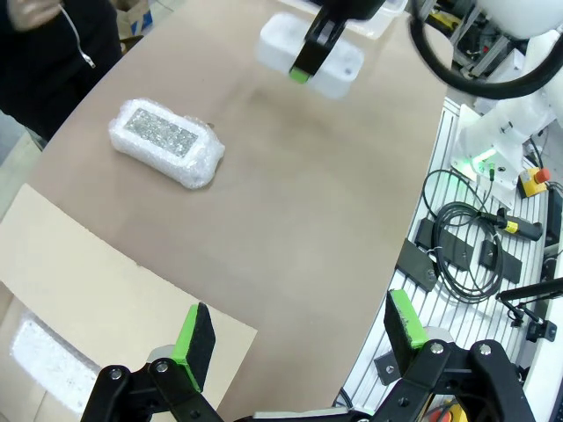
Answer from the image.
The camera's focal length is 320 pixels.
How much more remote from the camera is the spot at pixel (283, 210) than the spot at pixel (281, 363)? Answer in a sentence.
=> My estimate is 65 mm.
How much more remote from the camera is the spot at pixel (148, 109) than the spot at pixel (432, 381)? Answer in a sentence.
=> My estimate is 346 mm.
How much more remote from the camera is the spot at pixel (260, 204) than the spot at pixel (69, 390)? Answer in a sentence.
=> My estimate is 169 mm.
Looking at this photo, what's the depth of the spot at pixel (134, 61)? Tell me briefly.
=> About 506 mm from the camera.
